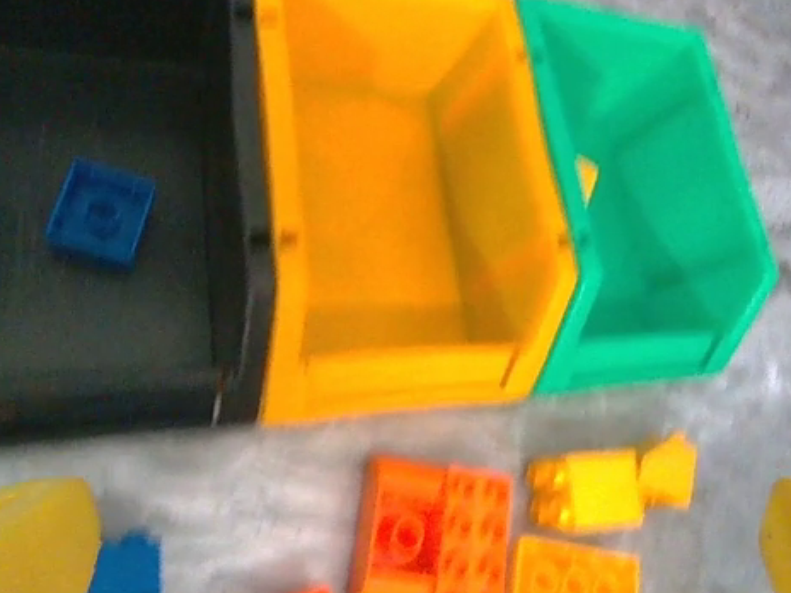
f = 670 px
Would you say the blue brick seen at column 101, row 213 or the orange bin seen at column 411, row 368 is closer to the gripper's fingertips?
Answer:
orange bin
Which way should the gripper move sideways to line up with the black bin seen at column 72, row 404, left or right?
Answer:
left
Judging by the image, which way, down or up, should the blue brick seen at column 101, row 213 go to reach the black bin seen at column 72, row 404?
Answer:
down
